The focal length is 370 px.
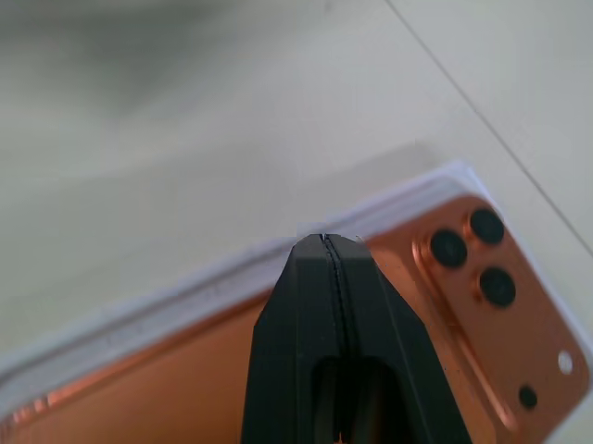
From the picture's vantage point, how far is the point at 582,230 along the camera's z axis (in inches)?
7.78

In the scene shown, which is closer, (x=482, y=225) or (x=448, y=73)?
(x=482, y=225)

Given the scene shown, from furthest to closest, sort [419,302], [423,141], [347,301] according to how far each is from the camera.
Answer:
[423,141]
[419,302]
[347,301]

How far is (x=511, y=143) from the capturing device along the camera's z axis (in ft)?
0.670

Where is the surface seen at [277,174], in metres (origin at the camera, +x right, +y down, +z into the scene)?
(-0.006, -0.020, 0.154)

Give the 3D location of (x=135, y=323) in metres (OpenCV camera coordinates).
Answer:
(-0.049, 0.032, 0.113)

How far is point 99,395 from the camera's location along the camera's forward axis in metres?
0.087

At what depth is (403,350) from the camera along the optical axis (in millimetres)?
60

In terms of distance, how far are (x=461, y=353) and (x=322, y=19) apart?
0.572ft

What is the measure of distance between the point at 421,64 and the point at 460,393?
17.3 cm

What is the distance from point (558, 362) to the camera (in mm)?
125

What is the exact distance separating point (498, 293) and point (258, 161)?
4.07 inches

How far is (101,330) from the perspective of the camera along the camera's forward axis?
111 millimetres

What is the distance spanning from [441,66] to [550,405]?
17.6cm

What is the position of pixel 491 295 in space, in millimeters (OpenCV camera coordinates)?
(69, 25, 125)

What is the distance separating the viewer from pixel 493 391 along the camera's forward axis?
0.378 feet

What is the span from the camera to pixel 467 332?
0.119 metres

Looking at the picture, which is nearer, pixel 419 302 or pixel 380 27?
pixel 419 302

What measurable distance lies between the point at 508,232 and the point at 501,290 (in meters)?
0.024

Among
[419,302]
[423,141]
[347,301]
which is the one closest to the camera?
[347,301]

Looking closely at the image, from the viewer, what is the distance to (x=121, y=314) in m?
0.116

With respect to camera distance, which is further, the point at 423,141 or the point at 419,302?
the point at 423,141

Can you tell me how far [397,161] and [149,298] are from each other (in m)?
0.124
